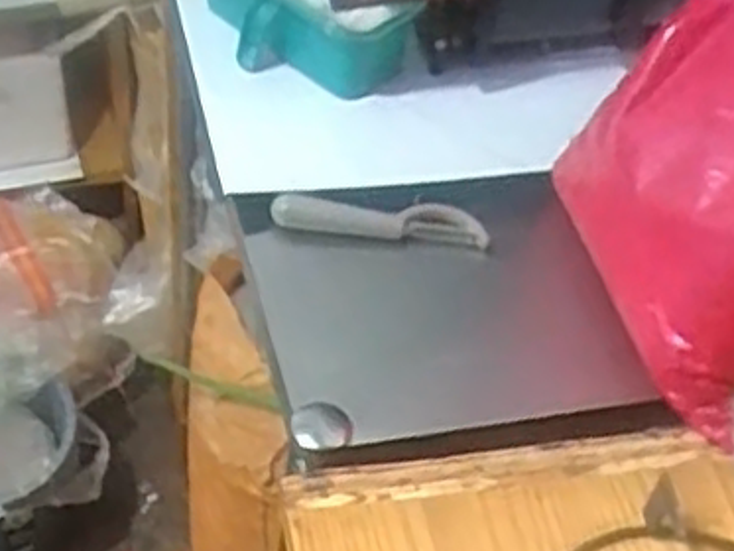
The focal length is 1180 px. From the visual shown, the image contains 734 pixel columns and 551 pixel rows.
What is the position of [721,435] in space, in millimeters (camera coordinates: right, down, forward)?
(228, 104, 787)

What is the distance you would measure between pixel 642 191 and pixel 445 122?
0.995ft

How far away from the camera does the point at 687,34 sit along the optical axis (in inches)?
31.22

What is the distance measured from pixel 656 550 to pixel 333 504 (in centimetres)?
19.3

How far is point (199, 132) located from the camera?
1141 millimetres

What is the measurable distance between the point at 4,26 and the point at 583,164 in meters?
0.914

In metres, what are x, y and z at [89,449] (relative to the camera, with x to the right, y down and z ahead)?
(-0.347, 0.218, 1.453)

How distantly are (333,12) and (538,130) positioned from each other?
266 millimetres

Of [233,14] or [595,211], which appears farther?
[233,14]

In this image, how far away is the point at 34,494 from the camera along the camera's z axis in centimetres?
130.2

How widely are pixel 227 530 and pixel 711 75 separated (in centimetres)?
65.4

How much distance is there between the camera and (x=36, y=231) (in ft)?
5.615

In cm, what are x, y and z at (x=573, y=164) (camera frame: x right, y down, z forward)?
(14.7, -7.9, 87.2)

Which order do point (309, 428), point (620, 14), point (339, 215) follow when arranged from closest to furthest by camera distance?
1. point (309, 428)
2. point (339, 215)
3. point (620, 14)

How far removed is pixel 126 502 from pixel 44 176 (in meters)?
0.493

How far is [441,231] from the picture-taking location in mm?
902

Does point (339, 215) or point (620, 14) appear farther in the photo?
point (620, 14)

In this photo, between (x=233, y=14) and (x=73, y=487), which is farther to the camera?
(x=73, y=487)

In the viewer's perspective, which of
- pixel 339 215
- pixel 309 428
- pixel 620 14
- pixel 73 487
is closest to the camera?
pixel 309 428

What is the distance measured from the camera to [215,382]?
43.15 inches

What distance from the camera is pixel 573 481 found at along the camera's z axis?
29.61 inches

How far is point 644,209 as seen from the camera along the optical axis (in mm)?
771

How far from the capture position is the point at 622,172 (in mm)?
779
